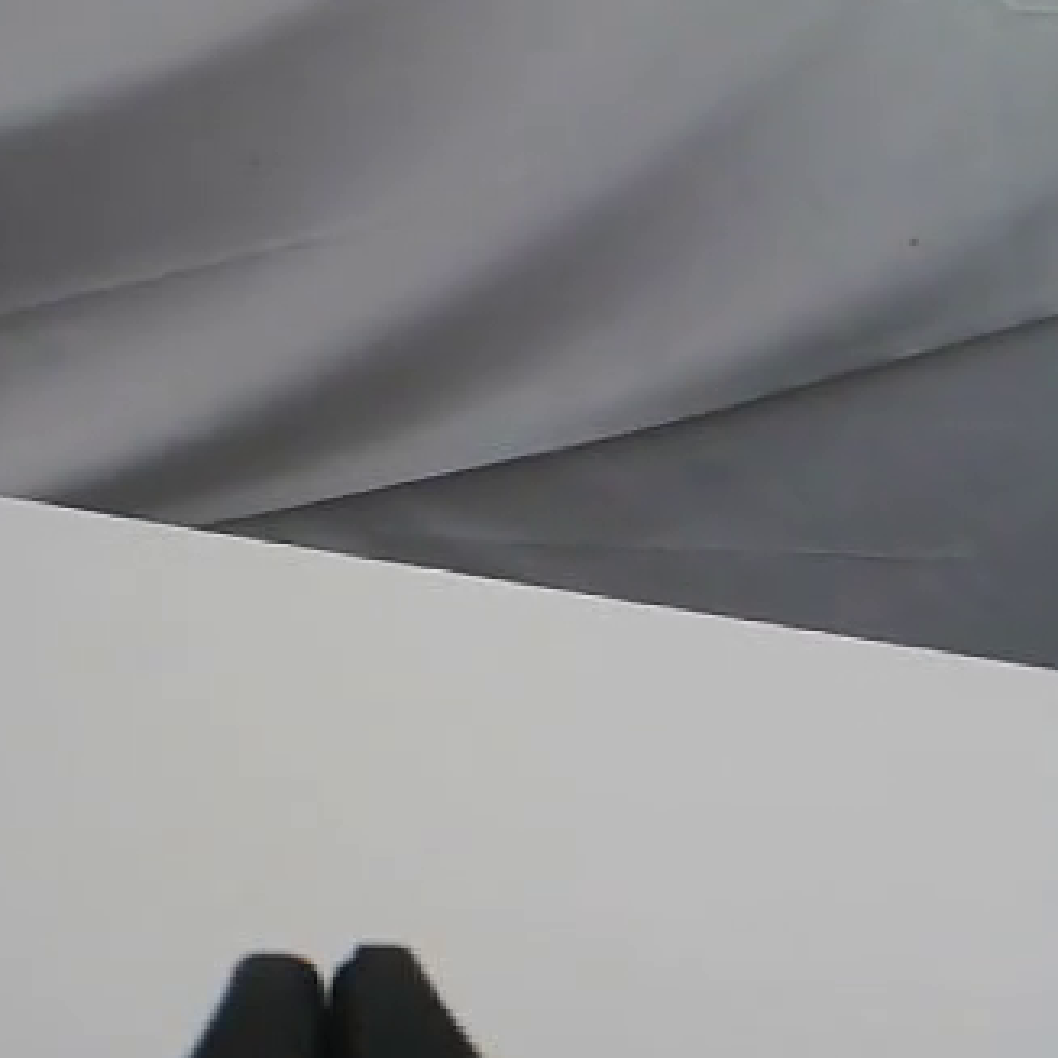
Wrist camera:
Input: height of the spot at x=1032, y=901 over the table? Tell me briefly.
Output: The spot at x=1032, y=901 is 0.0 cm above the table.
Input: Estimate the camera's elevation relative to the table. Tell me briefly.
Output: The lens's height over the table is 28.2 cm.
